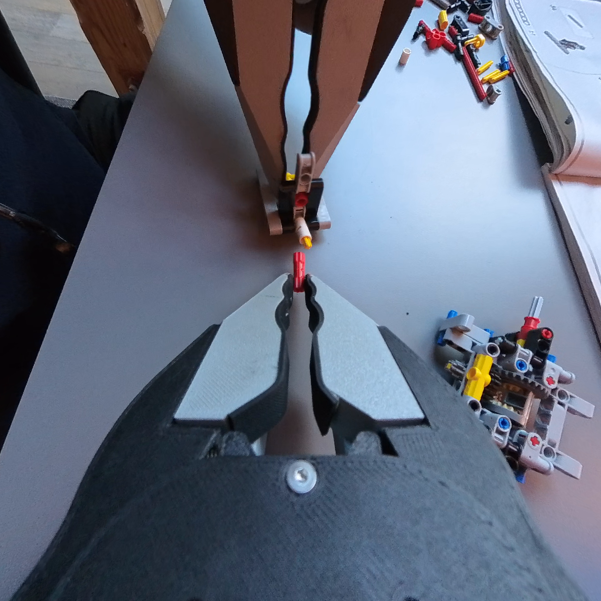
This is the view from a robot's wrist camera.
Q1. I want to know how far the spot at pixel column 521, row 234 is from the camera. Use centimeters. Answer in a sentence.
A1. The spot at pixel column 521, row 234 lies at roughly 19.3cm from the camera.

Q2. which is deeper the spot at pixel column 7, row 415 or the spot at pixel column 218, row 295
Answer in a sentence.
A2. From the camera's viewpoint, the farther of the spot at pixel column 7, row 415 and the spot at pixel column 218, row 295 is the spot at pixel column 7, row 415.

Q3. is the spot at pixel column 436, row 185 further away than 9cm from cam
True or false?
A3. True

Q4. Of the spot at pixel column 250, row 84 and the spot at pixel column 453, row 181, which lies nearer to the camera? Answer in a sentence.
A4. Looking at the spot at pixel column 250, row 84 and the spot at pixel column 453, row 181, the camera sits closer to the spot at pixel column 250, row 84.

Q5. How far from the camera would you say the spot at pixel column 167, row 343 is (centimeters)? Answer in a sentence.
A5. The distance from the camera to the spot at pixel column 167, row 343 is 14.4cm.

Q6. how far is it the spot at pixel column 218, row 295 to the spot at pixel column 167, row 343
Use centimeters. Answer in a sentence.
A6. A straight line from the spot at pixel column 218, row 295 to the spot at pixel column 167, row 343 would be 3.9cm long.

